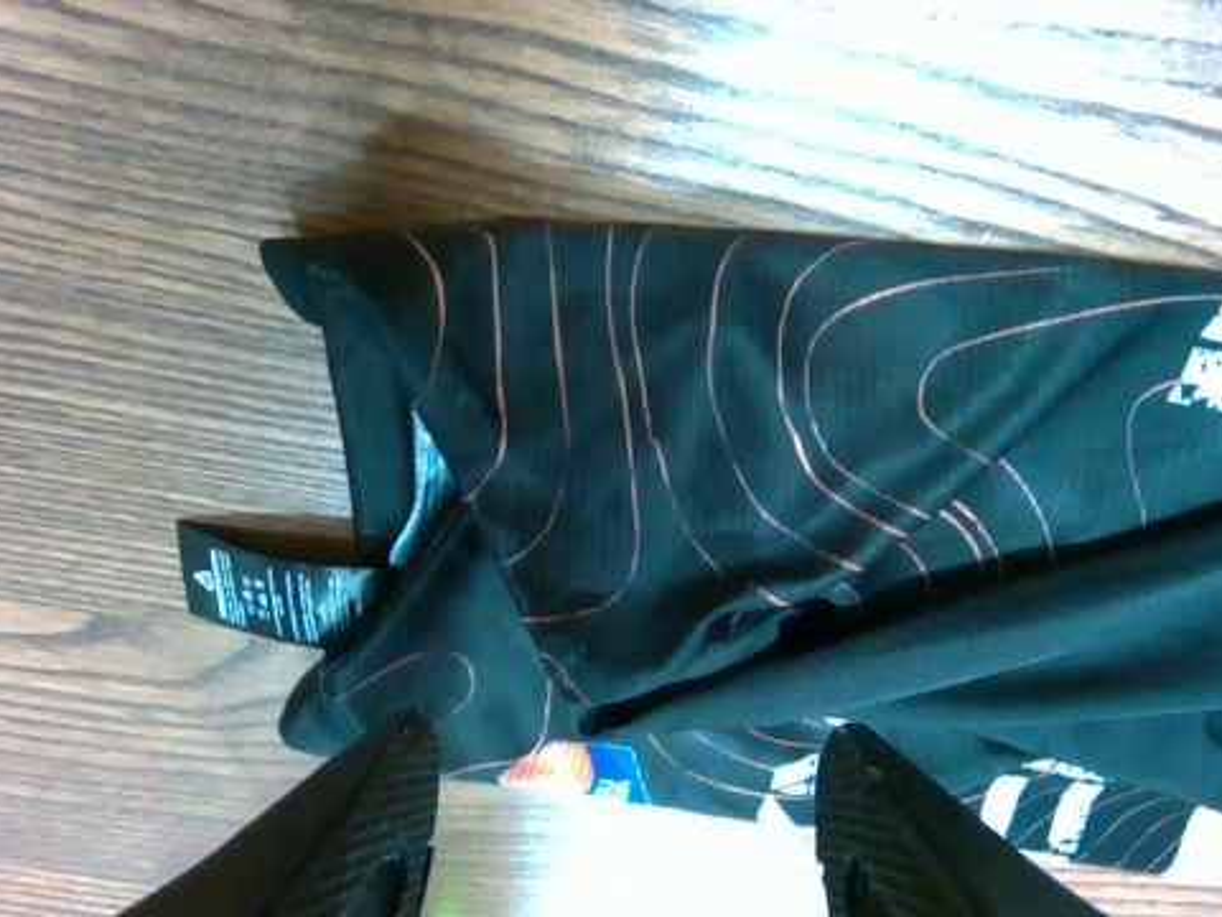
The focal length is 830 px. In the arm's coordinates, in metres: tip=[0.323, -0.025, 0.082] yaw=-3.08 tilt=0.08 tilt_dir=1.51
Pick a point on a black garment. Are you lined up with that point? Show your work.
Black garment: at (991, 500)
Going straight down, the gripper lands at: (634, 429)
Gap right in the image ≈ 0.075 m
Gap up in the image ≈ -0.017 m
Image right, in the arm's axes = (cos(yaw), sin(yaw)) = (cos(-3.08), sin(-3.08)) = (-0.998, -0.062)
Image up, in the arm's axes = (-sin(yaw), cos(yaw)) = (0.062, -0.998)
Move = gap right * image right + gap up * image up = 0.075 * (-0.998, -0.062) + (-0.017) * (0.062, -0.998) = (-0.076, 0.012) m
Target = tip + move = (0.323, -0.025) + (-0.076, 0.012) = (0.247, -0.013) m
Distance to move = sqrt((-0.076)^2 + 0.012^2) = 0.077 m
Lined up (within 0.02 m)? 0.077 >= 0.02, so no
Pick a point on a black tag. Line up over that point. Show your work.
Black tag: at (283, 599)
Going straight down, the gripper lands at: (634, 429)
Gap right in the image ≈ -0.083 m
Gap up in the image ≈ -0.051 m
Image right, in the arm's axes = (cos(yaw), sin(yaw)) = (cos(-3.08), sin(-3.08)) = (-0.998, -0.062)
Image up, in the arm's axes = (-sin(yaw), cos(yaw)) = (0.062, -0.998)
Move = gap right * image right + gap up * image up = -0.083 * (-0.998, -0.062) + (-0.051) * (0.062, -0.998) = (0.080, 0.056) m
Target = tip + move = (0.323, -0.025) + (0.080, 0.056) = (0.403, 0.031) m
Distance to move = sqrt(0.080^2 + 0.056^2) = 0.098 m
Lined up already (within 0.02 m)? 0.098 >= 0.02, so no
